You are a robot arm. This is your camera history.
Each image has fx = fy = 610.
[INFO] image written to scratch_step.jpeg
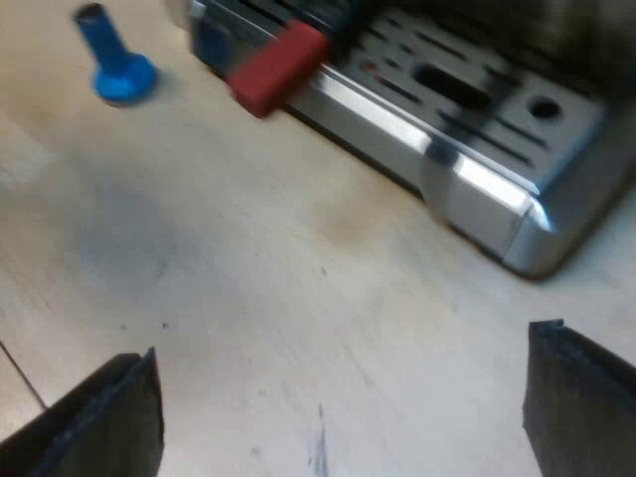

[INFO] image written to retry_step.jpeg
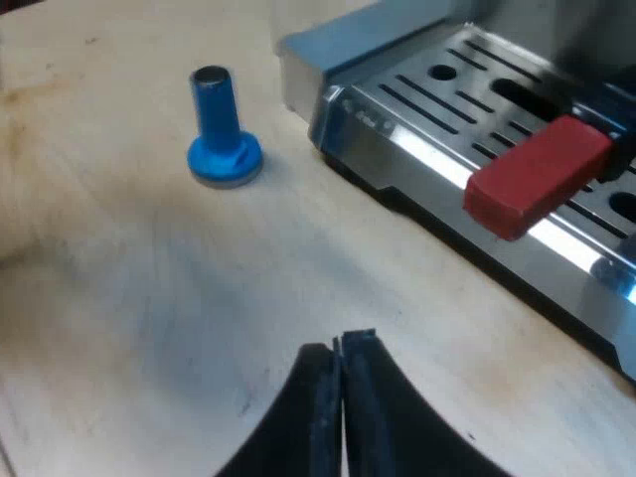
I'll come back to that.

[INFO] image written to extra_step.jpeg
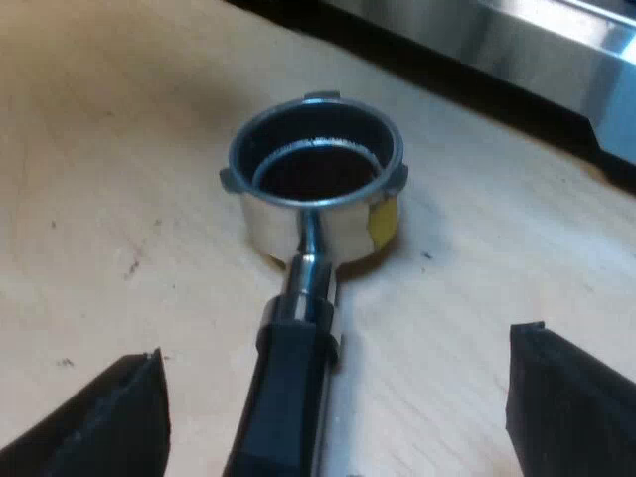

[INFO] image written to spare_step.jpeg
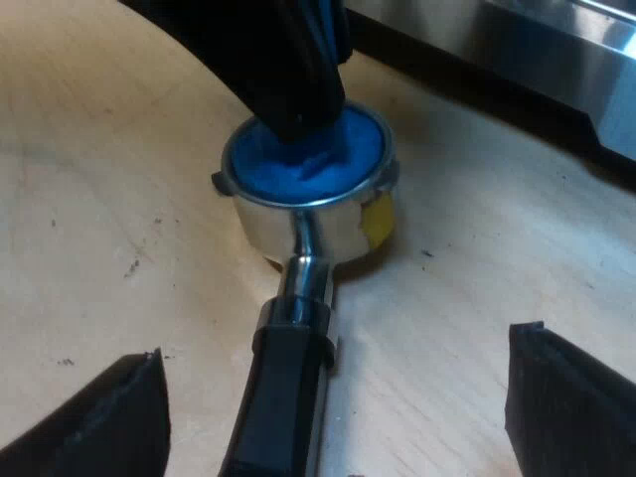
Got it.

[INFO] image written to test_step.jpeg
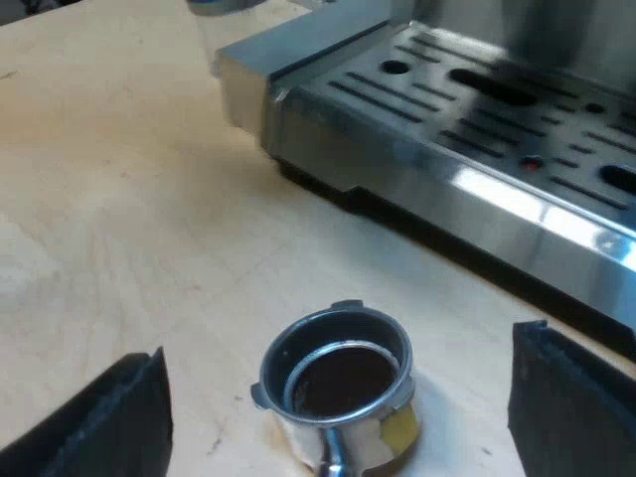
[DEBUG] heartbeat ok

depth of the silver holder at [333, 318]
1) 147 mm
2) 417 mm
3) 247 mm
3) 247 mm
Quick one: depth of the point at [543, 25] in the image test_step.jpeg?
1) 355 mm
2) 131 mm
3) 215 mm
1) 355 mm
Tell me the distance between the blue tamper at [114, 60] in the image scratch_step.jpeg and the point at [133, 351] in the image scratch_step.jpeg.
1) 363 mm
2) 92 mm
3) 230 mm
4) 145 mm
3) 230 mm
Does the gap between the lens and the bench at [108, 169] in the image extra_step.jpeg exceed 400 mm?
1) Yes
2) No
2) No
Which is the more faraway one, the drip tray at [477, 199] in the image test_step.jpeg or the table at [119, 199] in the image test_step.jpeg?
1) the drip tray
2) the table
2) the table
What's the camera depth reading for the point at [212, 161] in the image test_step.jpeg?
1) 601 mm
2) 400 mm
2) 400 mm
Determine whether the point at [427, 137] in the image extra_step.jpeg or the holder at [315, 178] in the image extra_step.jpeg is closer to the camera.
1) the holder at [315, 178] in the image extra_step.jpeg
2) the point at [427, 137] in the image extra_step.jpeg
1) the holder at [315, 178] in the image extra_step.jpeg
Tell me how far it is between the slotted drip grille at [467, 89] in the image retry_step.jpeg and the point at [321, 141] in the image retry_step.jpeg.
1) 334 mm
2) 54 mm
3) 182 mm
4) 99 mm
4) 99 mm
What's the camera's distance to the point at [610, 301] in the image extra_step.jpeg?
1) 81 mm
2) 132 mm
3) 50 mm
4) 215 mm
4) 215 mm
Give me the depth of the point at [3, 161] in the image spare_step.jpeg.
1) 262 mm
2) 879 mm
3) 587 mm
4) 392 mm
1) 262 mm
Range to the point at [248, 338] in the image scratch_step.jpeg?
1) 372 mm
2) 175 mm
1) 372 mm
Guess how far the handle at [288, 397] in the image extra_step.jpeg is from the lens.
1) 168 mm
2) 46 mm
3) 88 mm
1) 168 mm
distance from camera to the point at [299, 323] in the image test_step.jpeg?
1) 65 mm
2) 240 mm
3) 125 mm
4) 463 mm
2) 240 mm
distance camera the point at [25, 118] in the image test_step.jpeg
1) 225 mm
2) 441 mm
2) 441 mm
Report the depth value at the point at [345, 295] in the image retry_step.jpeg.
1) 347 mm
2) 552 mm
1) 347 mm
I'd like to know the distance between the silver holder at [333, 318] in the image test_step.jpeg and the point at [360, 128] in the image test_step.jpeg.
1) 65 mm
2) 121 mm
2) 121 mm
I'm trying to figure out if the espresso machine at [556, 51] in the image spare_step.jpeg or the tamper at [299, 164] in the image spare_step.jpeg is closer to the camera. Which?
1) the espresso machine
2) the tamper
2) the tamper
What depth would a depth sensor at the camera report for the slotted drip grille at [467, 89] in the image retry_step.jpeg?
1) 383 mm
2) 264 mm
1) 383 mm
